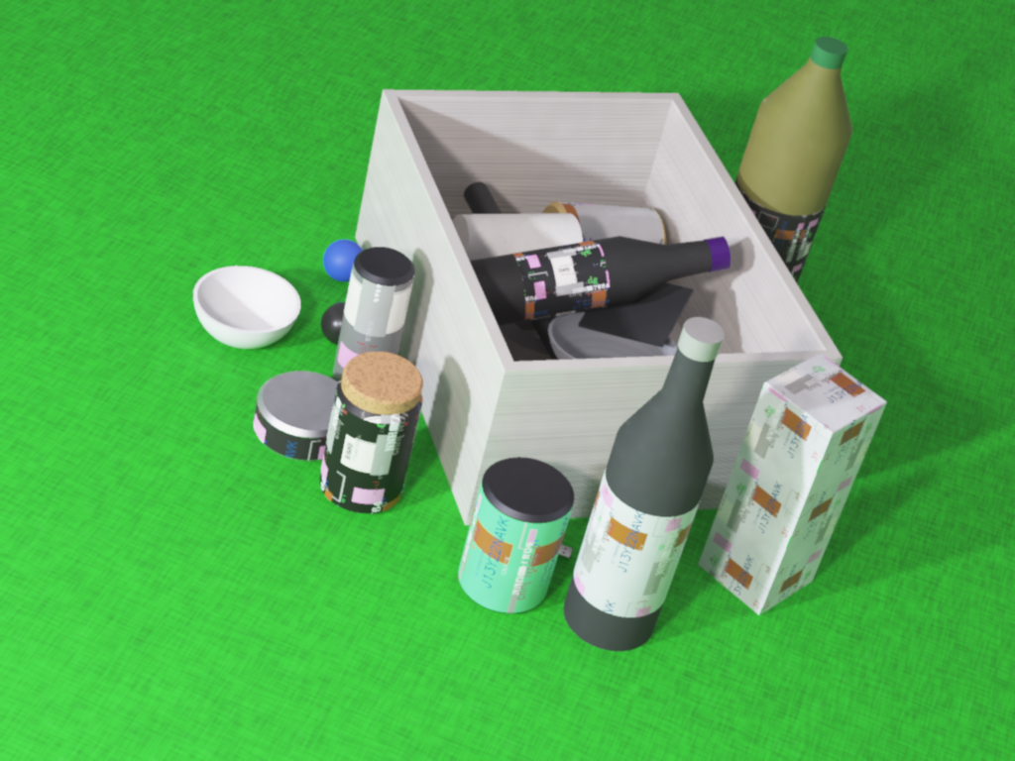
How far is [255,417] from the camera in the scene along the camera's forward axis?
1.716 metres

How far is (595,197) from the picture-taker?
2010 millimetres

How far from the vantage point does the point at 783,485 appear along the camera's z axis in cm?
160.3

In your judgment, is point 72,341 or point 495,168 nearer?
point 72,341

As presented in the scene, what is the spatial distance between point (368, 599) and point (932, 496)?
556mm

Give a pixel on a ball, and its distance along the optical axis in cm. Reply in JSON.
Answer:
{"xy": [341, 259], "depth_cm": 188.4}

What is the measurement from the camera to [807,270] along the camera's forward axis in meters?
2.083

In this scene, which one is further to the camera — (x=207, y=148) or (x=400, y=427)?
(x=207, y=148)

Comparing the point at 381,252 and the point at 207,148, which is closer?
the point at 381,252

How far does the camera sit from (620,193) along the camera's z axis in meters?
2.016

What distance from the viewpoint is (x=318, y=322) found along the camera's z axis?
185.7 centimetres

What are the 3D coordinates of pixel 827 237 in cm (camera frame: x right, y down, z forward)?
(33.9, -15.2, 213.8)

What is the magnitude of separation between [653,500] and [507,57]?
3.000 feet

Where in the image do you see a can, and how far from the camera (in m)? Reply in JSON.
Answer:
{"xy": [295, 414], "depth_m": 1.699}

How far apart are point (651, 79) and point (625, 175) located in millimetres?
350

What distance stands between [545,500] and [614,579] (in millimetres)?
80

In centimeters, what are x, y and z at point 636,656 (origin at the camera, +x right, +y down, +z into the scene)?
(10.3, 22.0, 161.1)

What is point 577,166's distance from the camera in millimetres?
1977

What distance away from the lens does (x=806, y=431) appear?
1.566m
